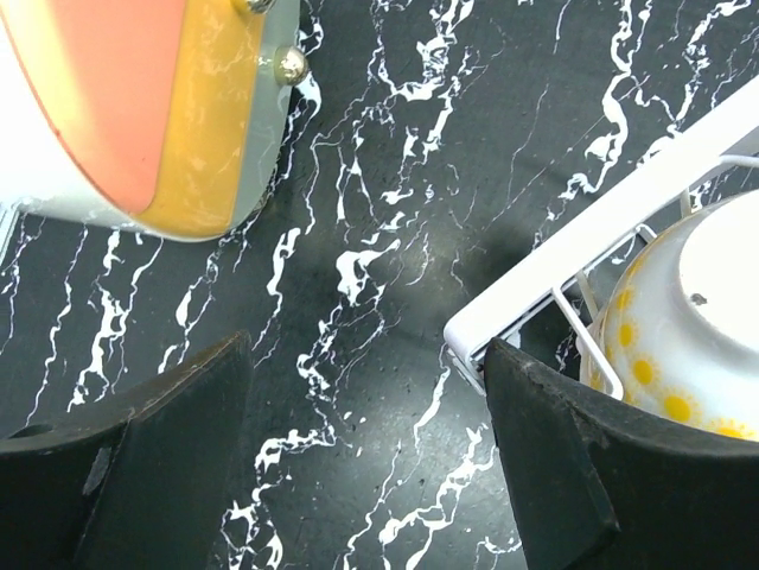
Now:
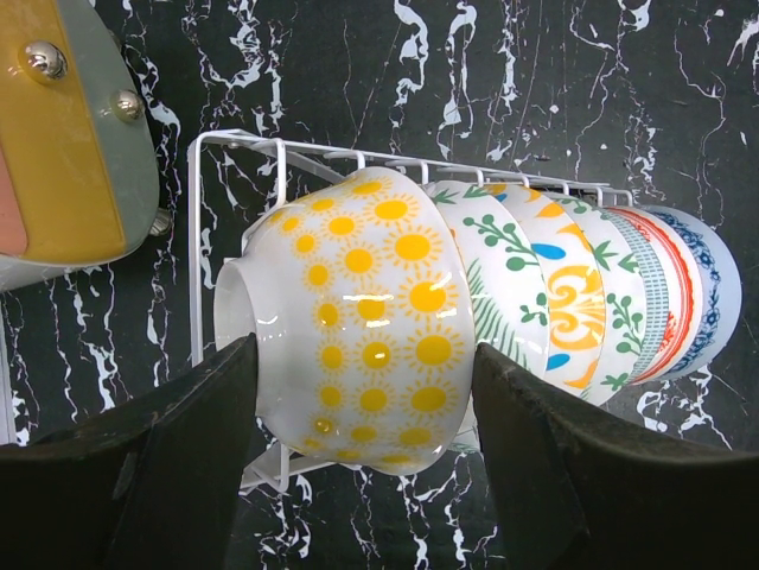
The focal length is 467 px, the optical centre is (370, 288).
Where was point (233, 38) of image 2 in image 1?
[420, 44]
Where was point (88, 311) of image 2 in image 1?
[120, 255]
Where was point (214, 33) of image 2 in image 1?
[402, 29]
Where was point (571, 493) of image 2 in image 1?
on the gripper
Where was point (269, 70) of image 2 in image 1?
[444, 96]
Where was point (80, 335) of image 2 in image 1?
[98, 277]
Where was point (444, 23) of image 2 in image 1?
[647, 137]
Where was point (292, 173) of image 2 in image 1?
[418, 215]
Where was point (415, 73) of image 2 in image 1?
[595, 173]
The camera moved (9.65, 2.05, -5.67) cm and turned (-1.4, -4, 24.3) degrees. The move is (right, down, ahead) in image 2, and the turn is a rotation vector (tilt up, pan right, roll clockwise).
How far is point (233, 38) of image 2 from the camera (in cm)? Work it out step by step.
Same point in image 1: (420, 44)
Lens distortion: small
Without the rotation = (420, 44) rotated by (1.4, 4, -24.3) degrees = (344, 23)
Disparity in x = 344 - 233 = 111 px
Pixels from centre = 344 - 370 = -26 px
Depth = (focal length × move right - pixels from centre × move ahead) / disparity = (467 × 9.65 - (-26) × (-5.67)) / 111 = (4506.55 - 147.42) / 111 = 4359.13 / 111 = 39.3 cm
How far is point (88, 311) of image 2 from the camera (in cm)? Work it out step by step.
Same point in image 1: (120, 255)
Lens distortion: small
Without the rotation = (120, 255) rotated by (1.4, 4, -24.3) degrees = (166, 341)
Disparity in x = 166 - 88 = 78 px
Pixels from centre = 166 - 370 = -204 px
Depth = (focal length × move right - pixels from centre × move ahead) / disparity = (467 × 9.65 - (-204) × (-5.67)) / 78 = (4506.55 - 1156.68) / 78 = 3349.87 / 78 = 42.9 cm
